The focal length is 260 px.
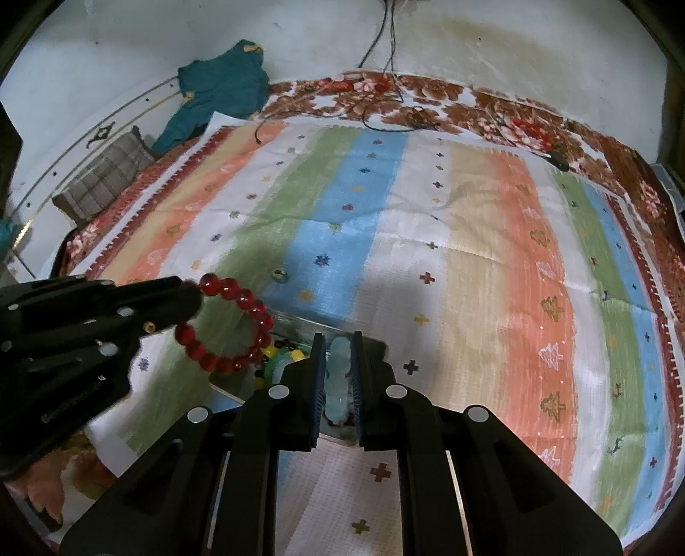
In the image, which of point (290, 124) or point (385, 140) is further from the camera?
point (290, 124)

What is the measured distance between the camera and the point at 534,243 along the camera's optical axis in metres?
0.342

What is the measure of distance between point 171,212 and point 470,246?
57.4 centimetres

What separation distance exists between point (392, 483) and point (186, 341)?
8.32 inches

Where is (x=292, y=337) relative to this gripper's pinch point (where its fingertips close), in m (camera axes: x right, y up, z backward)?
(-0.054, -0.025, -0.145)

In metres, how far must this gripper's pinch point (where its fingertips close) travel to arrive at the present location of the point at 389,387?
0.051

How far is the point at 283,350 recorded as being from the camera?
10.90 inches

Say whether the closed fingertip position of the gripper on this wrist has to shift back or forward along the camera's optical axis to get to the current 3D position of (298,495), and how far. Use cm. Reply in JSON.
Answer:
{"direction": "forward", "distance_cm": 5.3}

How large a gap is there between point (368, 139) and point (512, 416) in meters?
0.604

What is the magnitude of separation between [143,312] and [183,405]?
22.3 centimetres

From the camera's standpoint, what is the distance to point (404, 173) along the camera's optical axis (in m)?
0.466

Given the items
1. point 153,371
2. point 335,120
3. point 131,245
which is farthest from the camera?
point 335,120

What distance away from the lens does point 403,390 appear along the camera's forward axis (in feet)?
0.260

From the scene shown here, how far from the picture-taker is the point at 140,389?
0.249 m

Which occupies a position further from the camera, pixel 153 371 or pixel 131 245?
pixel 131 245

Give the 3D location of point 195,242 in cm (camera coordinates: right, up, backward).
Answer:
(-25.2, 6.5, -40.0)

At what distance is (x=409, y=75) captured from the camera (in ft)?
2.302

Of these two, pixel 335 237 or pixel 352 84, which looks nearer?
pixel 335 237

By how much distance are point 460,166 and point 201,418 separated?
0.579 metres

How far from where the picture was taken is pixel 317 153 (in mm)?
534

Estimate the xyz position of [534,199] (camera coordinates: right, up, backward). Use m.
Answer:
(0.385, 0.160, -0.408)

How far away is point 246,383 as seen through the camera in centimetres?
25.9

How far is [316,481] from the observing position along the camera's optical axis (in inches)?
7.55

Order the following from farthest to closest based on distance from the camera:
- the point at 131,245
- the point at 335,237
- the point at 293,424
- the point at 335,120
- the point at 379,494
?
the point at 335,120, the point at 131,245, the point at 335,237, the point at 379,494, the point at 293,424

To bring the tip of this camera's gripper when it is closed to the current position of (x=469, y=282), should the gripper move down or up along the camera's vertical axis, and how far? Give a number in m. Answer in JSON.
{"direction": "up", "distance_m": 0.033}

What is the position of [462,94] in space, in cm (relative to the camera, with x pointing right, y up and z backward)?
(39.3, 60.8, -63.7)

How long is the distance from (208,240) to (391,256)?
296mm
